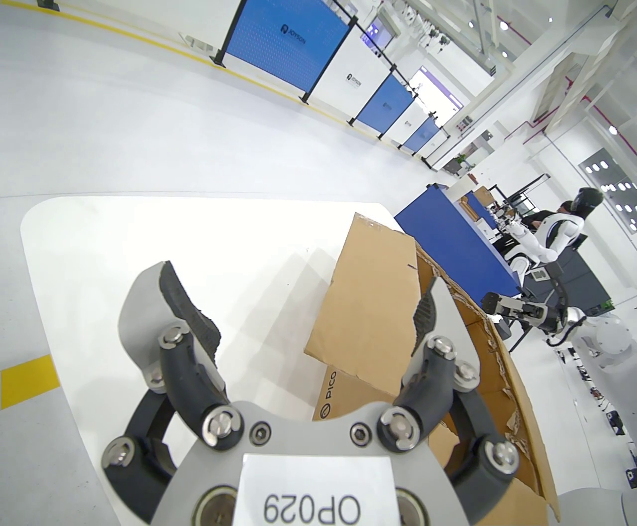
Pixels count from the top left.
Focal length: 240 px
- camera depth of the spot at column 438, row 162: 5.84 m
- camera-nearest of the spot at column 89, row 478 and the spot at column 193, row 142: the spot at column 89, row 478
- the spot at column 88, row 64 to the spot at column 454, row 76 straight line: 7.07 m
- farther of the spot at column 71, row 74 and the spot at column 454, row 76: the spot at column 454, row 76
